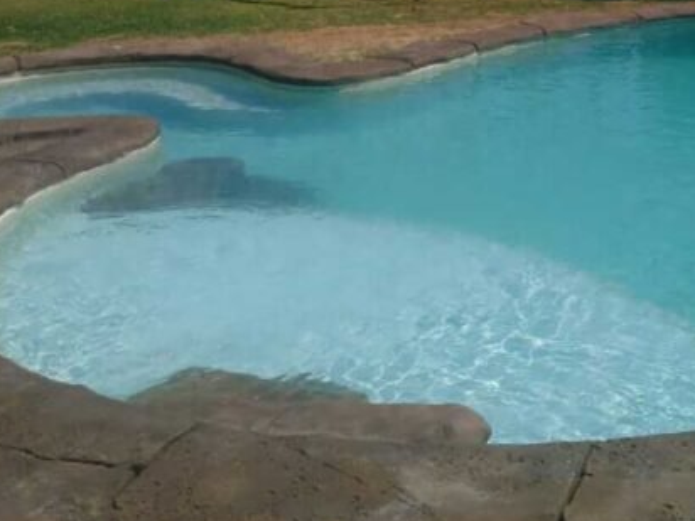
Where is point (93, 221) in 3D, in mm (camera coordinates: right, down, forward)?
(-1391, -219, 6165)

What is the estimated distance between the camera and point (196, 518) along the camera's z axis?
2747 mm

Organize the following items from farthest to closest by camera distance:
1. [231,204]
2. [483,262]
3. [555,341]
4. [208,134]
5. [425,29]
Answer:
[425,29]
[208,134]
[231,204]
[483,262]
[555,341]

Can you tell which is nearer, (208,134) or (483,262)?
(483,262)

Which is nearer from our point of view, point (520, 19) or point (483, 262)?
point (483, 262)

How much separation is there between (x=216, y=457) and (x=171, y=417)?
0.38 m

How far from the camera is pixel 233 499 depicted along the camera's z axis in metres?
2.79

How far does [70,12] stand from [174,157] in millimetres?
6052

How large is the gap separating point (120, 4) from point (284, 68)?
5.15 metres

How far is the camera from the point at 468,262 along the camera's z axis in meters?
5.34

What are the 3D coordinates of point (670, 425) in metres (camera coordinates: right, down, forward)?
(1.16, 0.60, 3.69)

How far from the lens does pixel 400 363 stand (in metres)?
4.35

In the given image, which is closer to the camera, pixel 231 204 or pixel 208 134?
pixel 231 204

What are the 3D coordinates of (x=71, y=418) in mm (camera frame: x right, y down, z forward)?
(-809, 473, 3317)

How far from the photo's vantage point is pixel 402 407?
3427mm

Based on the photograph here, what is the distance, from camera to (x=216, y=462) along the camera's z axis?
296cm

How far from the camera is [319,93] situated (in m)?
8.39

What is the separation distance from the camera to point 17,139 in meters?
7.01

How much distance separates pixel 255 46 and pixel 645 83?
3.44 metres

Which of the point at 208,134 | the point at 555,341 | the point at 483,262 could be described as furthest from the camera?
the point at 208,134

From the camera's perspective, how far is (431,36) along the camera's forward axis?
976 cm

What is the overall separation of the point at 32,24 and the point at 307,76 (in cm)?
448

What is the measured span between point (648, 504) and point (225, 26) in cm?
928
